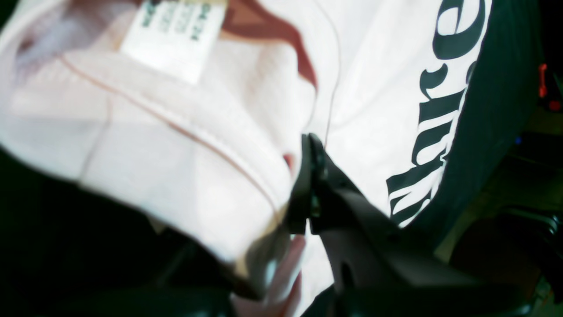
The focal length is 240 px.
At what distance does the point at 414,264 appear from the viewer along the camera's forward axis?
0.185 feet

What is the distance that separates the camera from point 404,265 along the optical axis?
56 mm

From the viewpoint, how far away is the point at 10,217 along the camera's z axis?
0.294 ft

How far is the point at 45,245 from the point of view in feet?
0.320
